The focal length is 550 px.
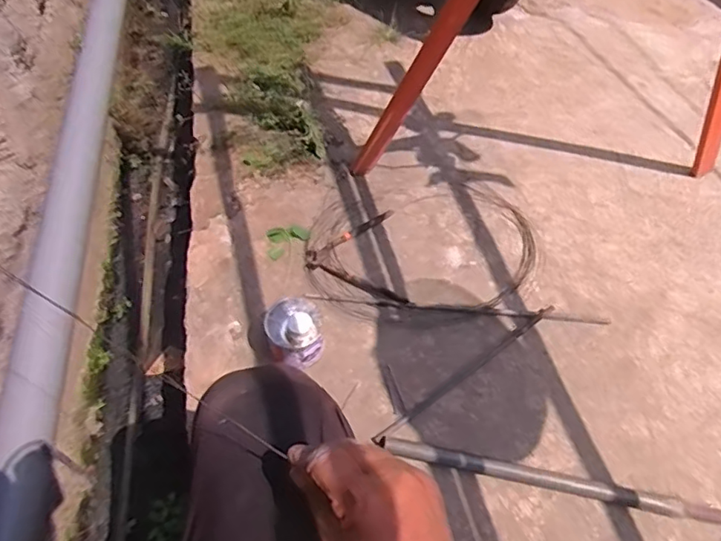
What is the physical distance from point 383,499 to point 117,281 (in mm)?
1084

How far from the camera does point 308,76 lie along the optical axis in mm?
1345

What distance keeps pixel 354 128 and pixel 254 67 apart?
32.2 cm

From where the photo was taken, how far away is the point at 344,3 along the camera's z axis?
1551mm

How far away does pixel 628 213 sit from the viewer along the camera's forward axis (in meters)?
1.180

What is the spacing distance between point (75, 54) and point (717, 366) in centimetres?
156.5

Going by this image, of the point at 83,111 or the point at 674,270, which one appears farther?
the point at 83,111

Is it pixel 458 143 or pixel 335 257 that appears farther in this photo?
pixel 458 143

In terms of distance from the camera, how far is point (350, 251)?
1.101 m

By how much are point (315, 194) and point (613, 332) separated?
655mm

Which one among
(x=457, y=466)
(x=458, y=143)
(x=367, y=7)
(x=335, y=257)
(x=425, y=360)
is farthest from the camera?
(x=367, y=7)

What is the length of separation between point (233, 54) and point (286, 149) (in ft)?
1.097

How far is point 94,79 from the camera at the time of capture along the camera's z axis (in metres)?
1.375

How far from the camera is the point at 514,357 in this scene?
3.268 feet

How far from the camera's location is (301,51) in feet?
4.488

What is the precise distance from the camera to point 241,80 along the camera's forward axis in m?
1.382

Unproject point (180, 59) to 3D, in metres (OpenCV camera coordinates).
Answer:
(-0.537, -0.628, 1.654)

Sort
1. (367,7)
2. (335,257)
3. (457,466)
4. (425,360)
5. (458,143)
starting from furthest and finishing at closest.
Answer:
1. (367,7)
2. (458,143)
3. (335,257)
4. (425,360)
5. (457,466)

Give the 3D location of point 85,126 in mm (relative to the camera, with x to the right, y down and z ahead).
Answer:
(-636, -332, 1287)

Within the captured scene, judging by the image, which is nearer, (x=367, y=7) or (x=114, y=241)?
(x=114, y=241)

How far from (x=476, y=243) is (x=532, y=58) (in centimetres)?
63.4

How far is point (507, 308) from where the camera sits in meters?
1.048

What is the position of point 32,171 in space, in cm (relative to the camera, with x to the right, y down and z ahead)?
(-64.3, -19.4, 109.3)
